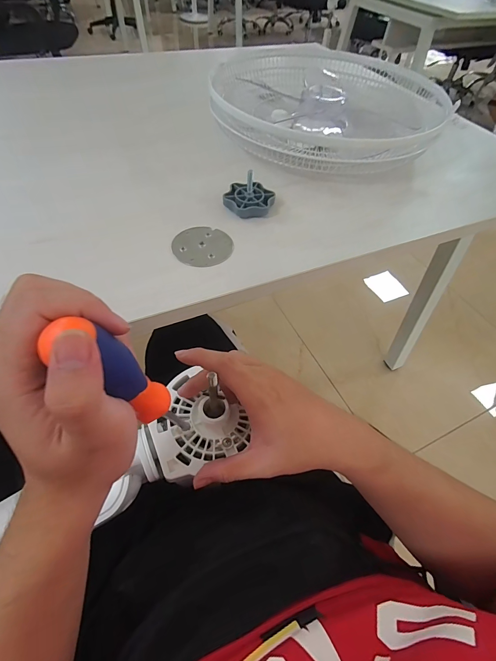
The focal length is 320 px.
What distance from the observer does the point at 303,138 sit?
501mm

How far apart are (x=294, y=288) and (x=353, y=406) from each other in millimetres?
579

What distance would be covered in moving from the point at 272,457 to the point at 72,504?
0.494 feet

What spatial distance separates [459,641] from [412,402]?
111.2cm

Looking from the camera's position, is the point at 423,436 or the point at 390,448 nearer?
the point at 390,448

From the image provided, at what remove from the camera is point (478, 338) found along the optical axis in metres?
1.439

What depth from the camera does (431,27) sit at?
6.335ft

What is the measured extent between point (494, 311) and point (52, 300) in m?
1.710

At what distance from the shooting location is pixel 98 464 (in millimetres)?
165

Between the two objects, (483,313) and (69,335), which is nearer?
(69,335)

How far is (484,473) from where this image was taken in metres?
1.084

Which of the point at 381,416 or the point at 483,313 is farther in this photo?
the point at 483,313

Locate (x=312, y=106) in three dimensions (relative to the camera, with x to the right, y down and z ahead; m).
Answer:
(0.127, -0.442, 0.636)

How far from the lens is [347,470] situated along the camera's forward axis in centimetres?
28.1

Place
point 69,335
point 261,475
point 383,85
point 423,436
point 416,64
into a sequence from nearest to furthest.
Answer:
point 69,335, point 261,475, point 383,85, point 423,436, point 416,64

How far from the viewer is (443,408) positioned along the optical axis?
3.862ft

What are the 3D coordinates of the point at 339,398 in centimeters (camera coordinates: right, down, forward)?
(33.0, 24.5, 116.3)

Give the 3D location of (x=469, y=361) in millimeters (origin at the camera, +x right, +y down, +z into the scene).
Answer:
(928, 128, 1347)

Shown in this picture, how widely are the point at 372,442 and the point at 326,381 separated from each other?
3.124 ft

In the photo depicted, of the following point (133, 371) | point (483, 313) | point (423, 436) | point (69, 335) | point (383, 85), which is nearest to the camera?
point (69, 335)

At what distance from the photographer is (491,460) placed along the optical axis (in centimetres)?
110.8

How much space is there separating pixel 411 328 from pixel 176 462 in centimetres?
100.4

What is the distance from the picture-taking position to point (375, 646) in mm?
206
